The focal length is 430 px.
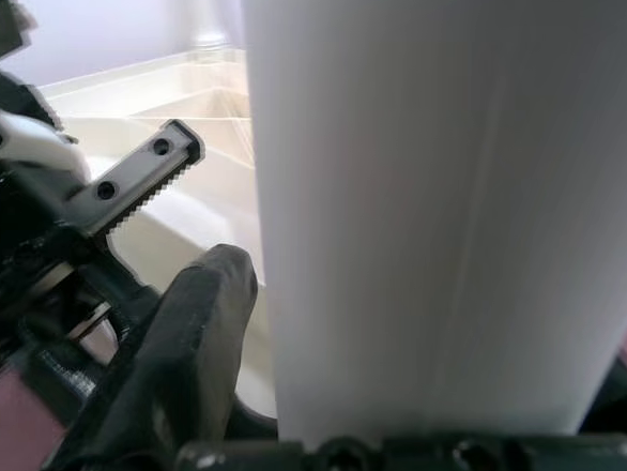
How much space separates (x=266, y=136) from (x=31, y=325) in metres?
0.106

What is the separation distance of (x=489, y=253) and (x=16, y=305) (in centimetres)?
12.5

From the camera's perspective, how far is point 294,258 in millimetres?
64

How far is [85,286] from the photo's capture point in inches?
5.26

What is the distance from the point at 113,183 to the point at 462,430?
0.399 ft

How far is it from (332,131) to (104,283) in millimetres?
104

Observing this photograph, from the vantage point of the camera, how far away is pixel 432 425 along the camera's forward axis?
7.0cm

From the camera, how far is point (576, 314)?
6.1cm

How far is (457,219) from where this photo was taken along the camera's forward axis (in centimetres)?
5.4

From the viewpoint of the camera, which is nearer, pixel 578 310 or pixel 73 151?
pixel 578 310

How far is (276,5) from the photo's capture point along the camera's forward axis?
0.051 metres

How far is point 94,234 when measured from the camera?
0.130 metres

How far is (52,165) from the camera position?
13.8cm

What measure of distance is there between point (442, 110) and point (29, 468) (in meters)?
0.213

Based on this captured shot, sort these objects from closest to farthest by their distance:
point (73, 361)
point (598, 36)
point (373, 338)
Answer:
point (598, 36) → point (373, 338) → point (73, 361)

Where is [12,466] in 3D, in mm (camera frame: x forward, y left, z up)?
(179, 123, -94)

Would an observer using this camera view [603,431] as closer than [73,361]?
Yes

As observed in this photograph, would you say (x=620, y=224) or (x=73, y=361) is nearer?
(x=620, y=224)

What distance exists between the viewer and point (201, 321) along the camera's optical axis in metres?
0.071

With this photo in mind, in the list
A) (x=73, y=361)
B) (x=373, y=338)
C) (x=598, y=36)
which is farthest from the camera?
(x=73, y=361)

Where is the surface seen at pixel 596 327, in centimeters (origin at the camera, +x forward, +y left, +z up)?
(6.4, -4.1, -1.3)

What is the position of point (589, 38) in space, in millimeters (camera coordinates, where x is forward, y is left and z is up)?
(44, -28, 20)
